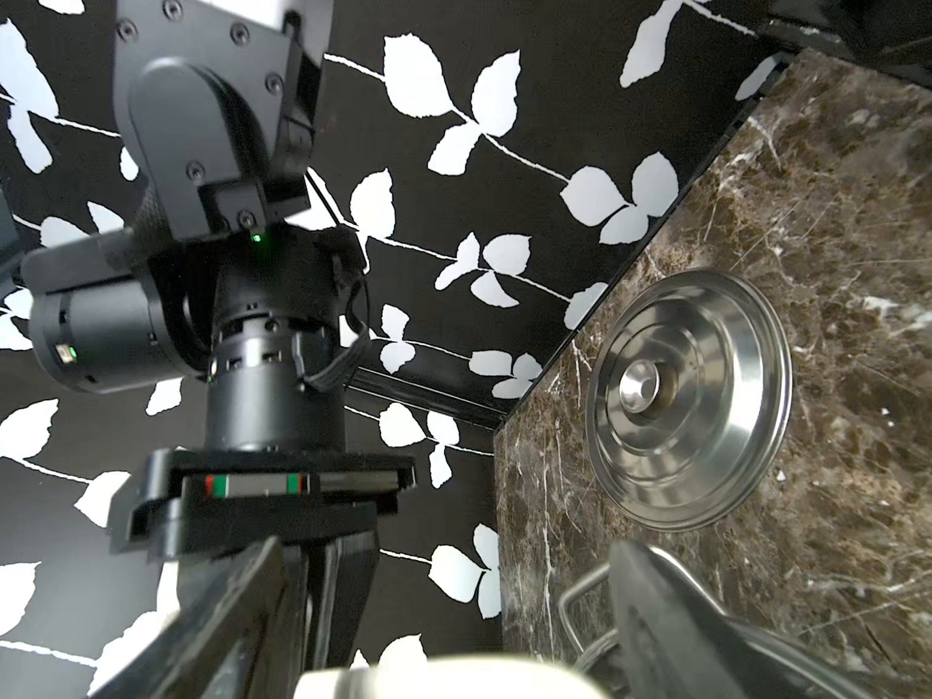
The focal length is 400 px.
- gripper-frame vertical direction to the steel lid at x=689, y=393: down
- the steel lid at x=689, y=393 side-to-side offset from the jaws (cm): 24 to the right
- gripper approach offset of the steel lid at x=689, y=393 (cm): 26
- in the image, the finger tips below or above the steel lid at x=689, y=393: below
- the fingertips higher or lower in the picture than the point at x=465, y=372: lower
